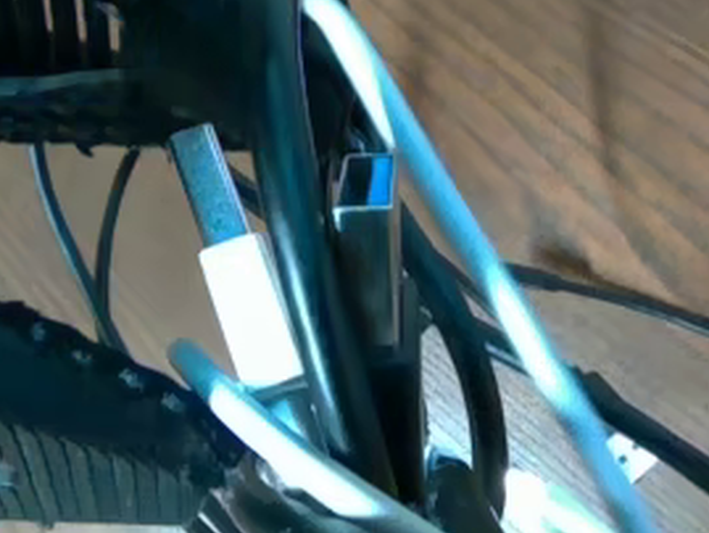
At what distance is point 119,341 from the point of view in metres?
0.411

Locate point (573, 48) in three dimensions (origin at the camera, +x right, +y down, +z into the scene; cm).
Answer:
(8.8, -8.7, 34.0)

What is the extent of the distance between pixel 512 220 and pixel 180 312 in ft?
0.526

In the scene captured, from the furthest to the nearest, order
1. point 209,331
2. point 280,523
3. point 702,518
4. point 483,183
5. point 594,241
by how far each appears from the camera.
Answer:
1. point 209,331
2. point 483,183
3. point 594,241
4. point 702,518
5. point 280,523

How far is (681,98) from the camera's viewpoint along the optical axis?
319mm

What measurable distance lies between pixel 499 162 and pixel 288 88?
0.886ft

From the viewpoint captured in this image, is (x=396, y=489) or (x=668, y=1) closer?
(x=396, y=489)

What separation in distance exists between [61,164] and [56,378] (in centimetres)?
39.5

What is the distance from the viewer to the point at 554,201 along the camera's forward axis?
1.095 feet

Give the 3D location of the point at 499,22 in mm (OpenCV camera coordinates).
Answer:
(61, -102, 354)

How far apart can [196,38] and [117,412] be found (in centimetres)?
4.3

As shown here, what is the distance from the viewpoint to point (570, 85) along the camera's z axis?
33.8 centimetres

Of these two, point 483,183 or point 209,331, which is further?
point 209,331

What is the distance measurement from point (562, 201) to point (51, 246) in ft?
0.848

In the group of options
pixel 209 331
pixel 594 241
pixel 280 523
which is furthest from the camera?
pixel 209 331

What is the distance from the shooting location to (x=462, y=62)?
0.358 metres

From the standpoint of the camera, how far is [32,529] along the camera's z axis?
1.371 feet

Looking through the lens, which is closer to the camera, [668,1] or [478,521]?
[478,521]

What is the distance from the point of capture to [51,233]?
0.439m

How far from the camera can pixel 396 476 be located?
8.6 centimetres

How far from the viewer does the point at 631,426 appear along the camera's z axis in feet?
1.015

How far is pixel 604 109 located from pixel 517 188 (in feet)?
0.149

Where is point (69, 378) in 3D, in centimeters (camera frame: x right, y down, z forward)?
(-2.5, 1.0, 7.5)
